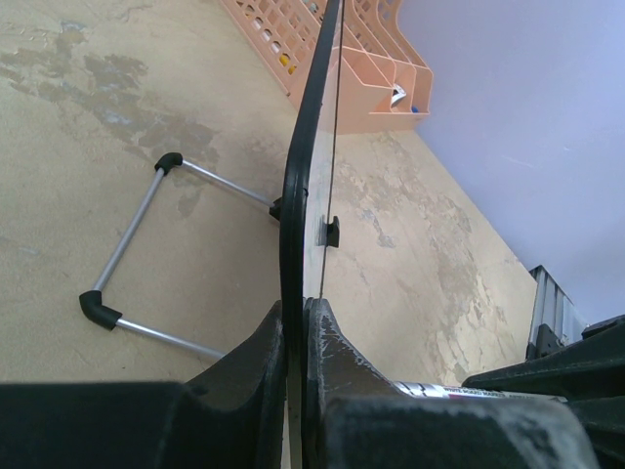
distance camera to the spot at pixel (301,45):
0.53 meters
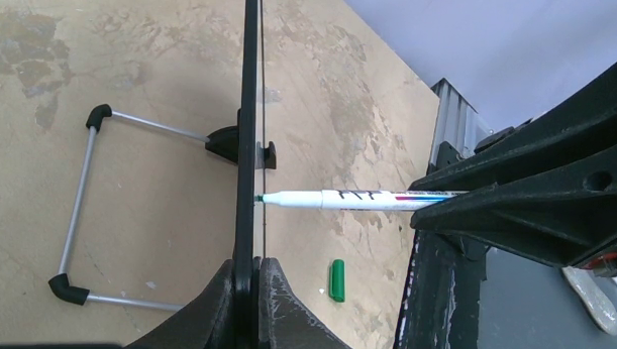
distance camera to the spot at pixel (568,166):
0.19 meters
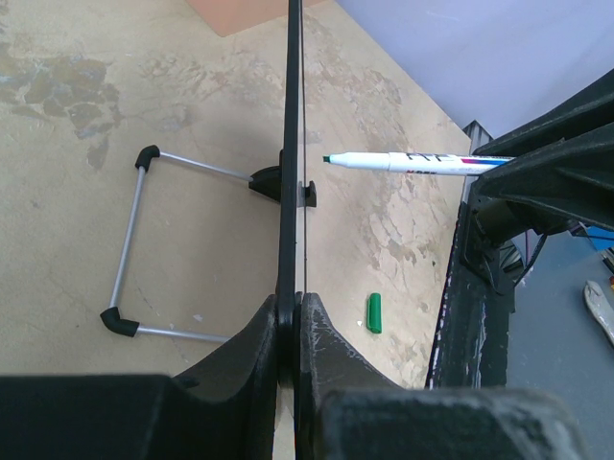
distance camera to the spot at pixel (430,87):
0.80 meters
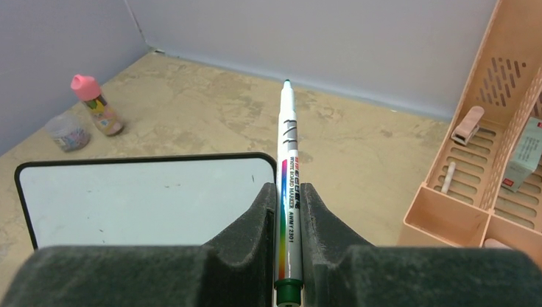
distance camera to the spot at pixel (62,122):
0.66 meters
